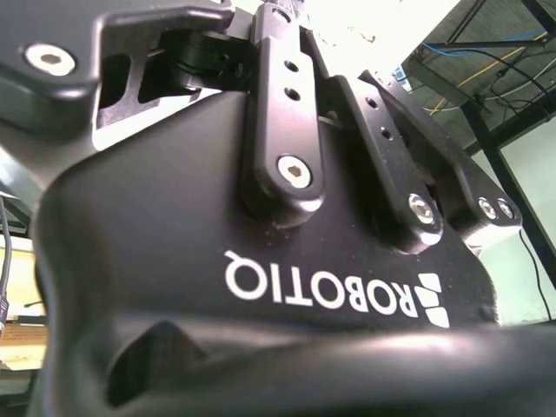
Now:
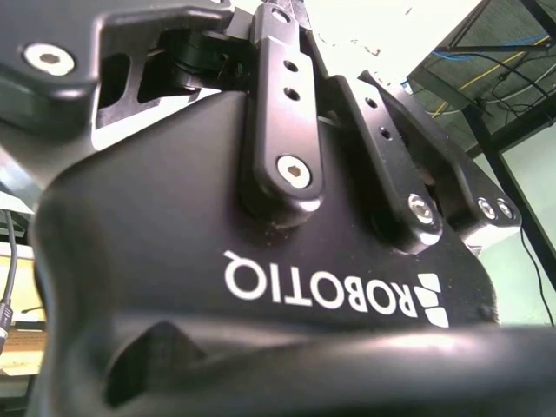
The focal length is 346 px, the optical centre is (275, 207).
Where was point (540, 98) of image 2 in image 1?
[539, 94]
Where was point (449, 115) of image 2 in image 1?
[448, 111]
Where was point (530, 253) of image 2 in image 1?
[530, 251]
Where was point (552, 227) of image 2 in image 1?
[551, 222]
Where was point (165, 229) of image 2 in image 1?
moved
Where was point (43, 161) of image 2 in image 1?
moved
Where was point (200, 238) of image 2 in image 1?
moved
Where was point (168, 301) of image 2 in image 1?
on the gripper
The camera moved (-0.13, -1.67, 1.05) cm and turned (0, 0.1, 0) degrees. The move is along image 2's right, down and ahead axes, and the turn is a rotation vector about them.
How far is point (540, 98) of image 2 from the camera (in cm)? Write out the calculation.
In image 1: (539, 94)
Lens distortion: small
With the camera's turn undone = (539, 94) rotated by (0, -0.1, 0) degrees = (538, 94)
Disparity in y = 94 - 98 = -4 px, too small to triangulate
Depth ≈ 132.0 cm
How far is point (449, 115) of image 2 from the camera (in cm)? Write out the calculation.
In image 1: (448, 111)
Lens distortion: small
With the camera's turn undone = (448, 111) rotated by (0, -0.1, 0) degrees = (447, 111)
Disparity in y = 111 - 115 = -4 px, too small to triangulate
Depth ≈ 139.5 cm
